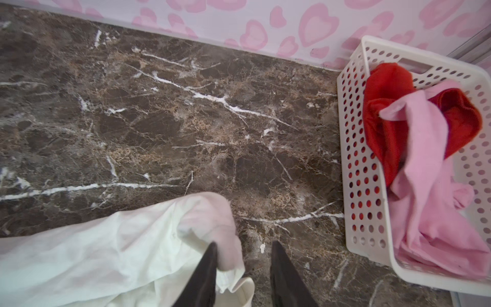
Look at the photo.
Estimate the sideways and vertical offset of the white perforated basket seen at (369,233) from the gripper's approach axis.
right 15.9 cm; down 9.5 cm

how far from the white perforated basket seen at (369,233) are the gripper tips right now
20.7 cm

